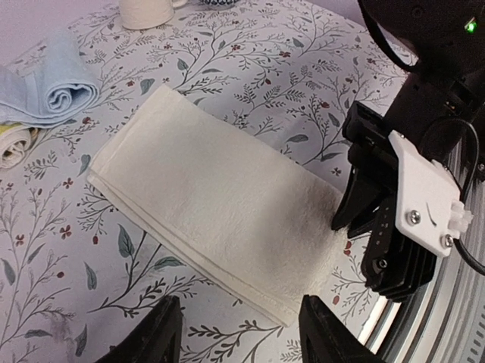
**Before approaching the cloth at pixel 17,138, how far must I move horizontally and vertically to be lined up in mm?**
Slide 254mm left and 35mm up.

**How far am I from the towel at pixel 226,202, measured at the fingertips in mm?**
Around 143mm to the towel at pixel 226,202.

**Would the gripper still be short of the cloth at pixel 17,138 after advancing 60mm in the direction it points? Return a boolean.**
true

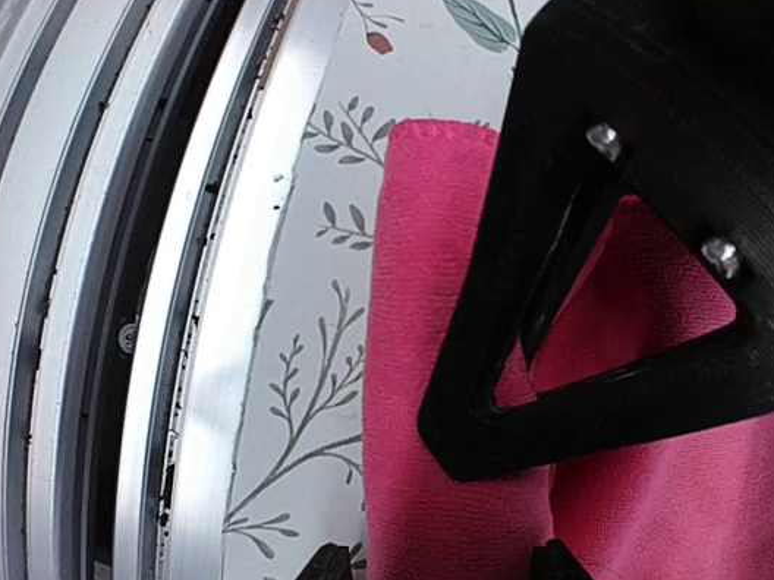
**How far am I from the pink towel at pixel 705,528, measured at the fingertips in mm?**
Around 94mm to the pink towel at pixel 705,528.

